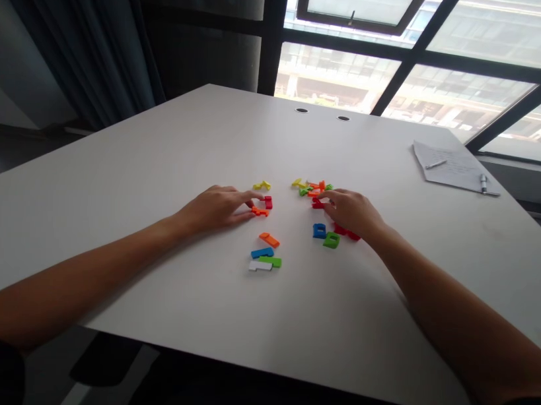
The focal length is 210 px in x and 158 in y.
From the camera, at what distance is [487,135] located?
1463 mm

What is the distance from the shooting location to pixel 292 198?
1.584ft

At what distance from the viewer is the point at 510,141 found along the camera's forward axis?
1.61 metres

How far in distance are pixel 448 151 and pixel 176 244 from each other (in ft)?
3.33

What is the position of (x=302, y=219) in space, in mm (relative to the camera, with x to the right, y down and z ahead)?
(68, 49, 435)

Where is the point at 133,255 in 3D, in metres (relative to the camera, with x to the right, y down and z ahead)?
(-0.186, 0.095, 0.286)

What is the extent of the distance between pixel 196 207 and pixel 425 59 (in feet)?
5.67

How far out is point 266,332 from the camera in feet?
0.91

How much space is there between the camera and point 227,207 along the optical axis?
0.34 metres

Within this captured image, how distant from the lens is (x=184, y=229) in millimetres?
319

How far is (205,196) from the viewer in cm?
36.1

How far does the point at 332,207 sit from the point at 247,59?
5.096ft

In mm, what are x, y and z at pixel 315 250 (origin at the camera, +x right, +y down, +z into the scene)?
(82, 117, 378)

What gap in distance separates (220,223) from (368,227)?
240mm

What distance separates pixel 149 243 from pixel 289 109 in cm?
113.8

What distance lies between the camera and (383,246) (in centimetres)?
31.2

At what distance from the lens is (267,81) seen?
1.42m

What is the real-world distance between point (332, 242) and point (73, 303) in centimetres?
38.7
